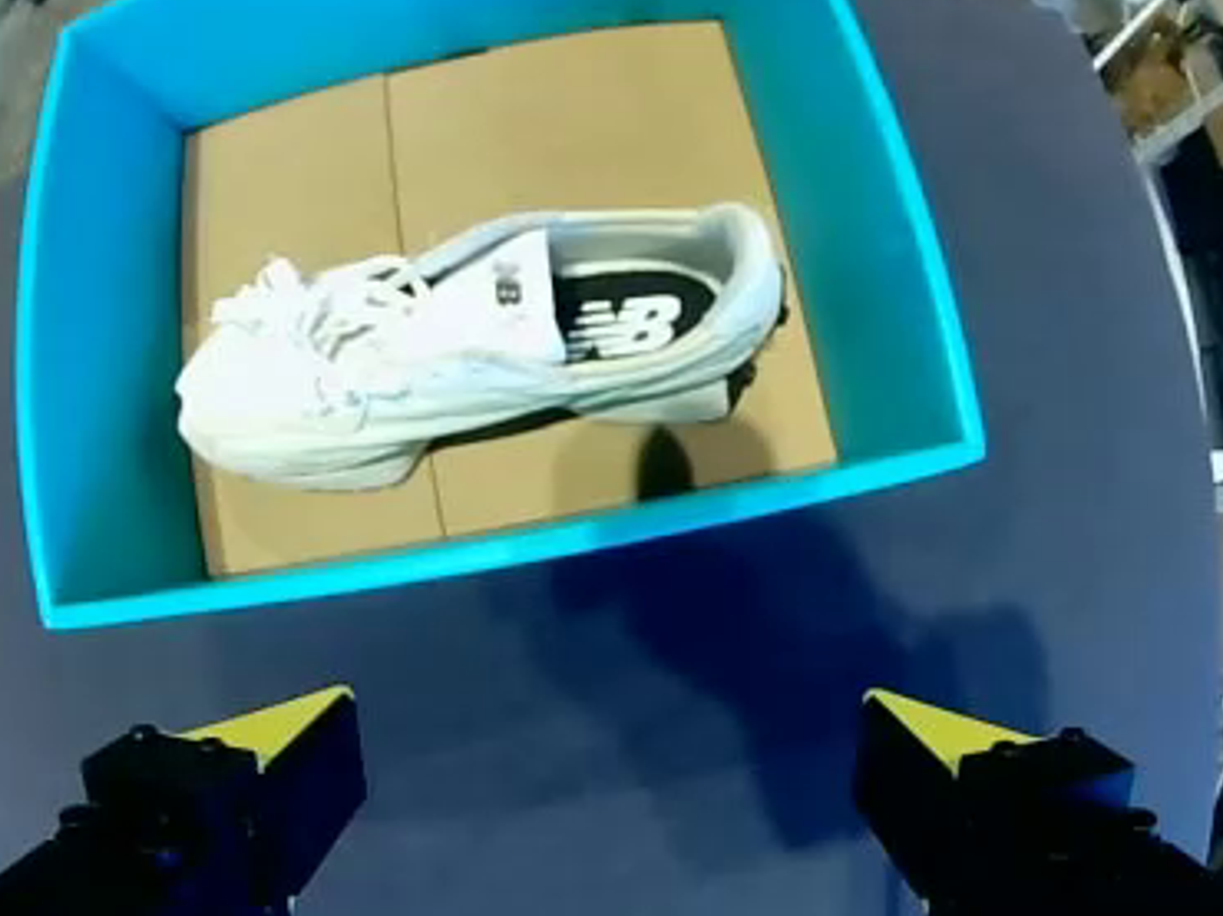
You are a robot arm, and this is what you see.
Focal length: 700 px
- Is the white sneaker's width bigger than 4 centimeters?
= Yes
